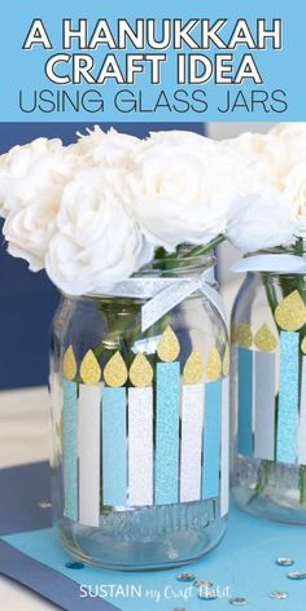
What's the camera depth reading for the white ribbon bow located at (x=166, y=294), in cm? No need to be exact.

The white ribbon bow located at (x=166, y=294) sits about 107 centimeters away.

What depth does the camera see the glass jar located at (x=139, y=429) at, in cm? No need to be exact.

Roughly 107 centimeters from the viewpoint.

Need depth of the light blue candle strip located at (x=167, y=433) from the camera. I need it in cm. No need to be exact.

Its depth is about 108 centimeters.

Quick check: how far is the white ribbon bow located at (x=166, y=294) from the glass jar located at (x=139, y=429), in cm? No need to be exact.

Just about 8 centimeters.

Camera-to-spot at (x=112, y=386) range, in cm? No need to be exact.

It's roughly 107 centimeters from the lens.

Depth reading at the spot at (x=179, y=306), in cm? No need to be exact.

Looks like 108 centimeters.

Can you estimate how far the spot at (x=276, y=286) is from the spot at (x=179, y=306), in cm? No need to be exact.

The distance is about 9 centimeters.

